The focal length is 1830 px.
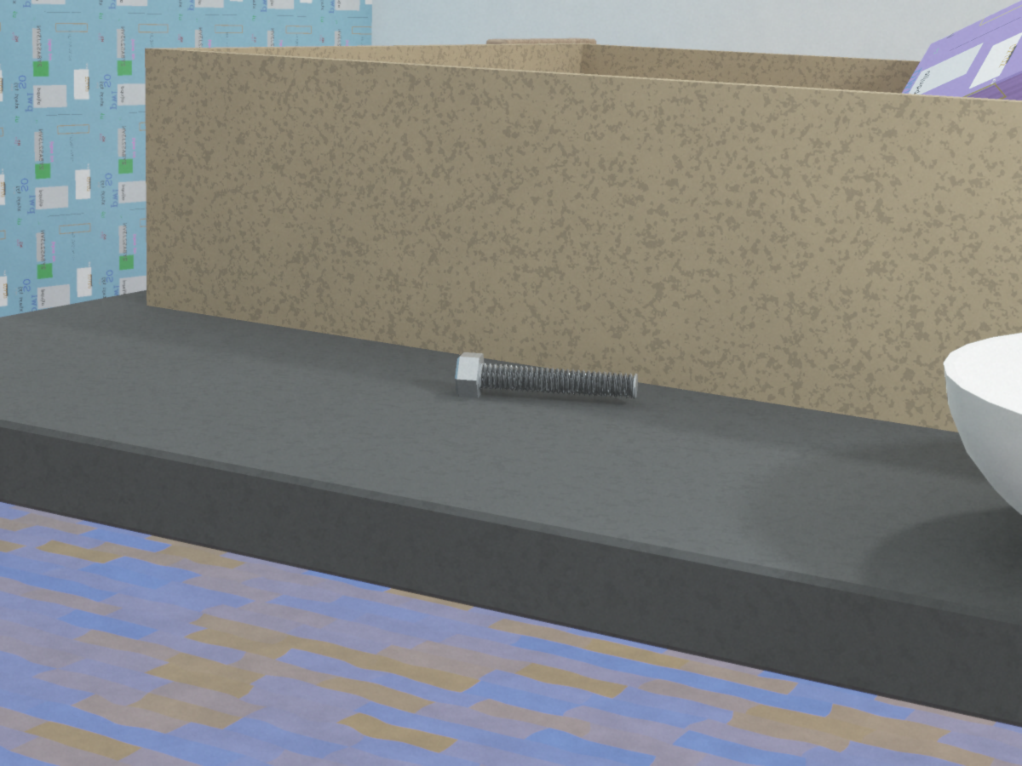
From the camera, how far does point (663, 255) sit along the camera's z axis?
2.362ft

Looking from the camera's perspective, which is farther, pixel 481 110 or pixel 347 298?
pixel 347 298

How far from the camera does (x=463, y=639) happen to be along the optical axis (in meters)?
2.634

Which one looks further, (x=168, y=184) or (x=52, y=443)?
(x=168, y=184)

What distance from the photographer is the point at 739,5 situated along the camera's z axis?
12.954 feet

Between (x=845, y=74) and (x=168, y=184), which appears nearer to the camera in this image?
(x=168, y=184)

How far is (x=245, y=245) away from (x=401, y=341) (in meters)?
0.093

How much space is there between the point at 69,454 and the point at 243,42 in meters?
3.891

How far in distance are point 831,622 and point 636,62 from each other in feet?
2.303

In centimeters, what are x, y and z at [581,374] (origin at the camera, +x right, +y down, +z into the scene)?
(2.6, -0.3, 69.0)

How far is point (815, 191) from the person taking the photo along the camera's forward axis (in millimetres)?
682

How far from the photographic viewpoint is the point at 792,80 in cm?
109.1

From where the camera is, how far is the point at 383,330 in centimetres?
79.7

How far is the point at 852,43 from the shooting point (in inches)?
148.80

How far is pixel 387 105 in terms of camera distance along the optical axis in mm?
777

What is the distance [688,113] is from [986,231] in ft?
0.408

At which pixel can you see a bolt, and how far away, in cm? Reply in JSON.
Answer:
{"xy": [537, 380], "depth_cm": 69.2}

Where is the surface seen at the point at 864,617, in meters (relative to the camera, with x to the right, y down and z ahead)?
(0.094, 0.063, 0.488)
